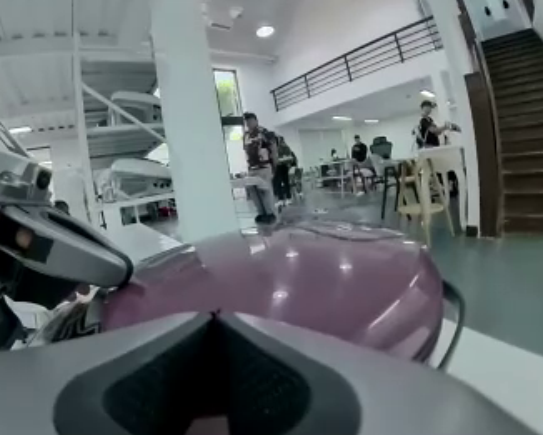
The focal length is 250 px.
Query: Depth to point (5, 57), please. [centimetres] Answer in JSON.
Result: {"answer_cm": 135}
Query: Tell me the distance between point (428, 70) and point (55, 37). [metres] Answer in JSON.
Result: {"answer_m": 6.71}
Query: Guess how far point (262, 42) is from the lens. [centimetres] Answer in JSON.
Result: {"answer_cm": 706}
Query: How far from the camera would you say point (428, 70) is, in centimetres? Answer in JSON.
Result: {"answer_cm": 474}
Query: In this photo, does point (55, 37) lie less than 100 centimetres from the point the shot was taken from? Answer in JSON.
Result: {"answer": false}
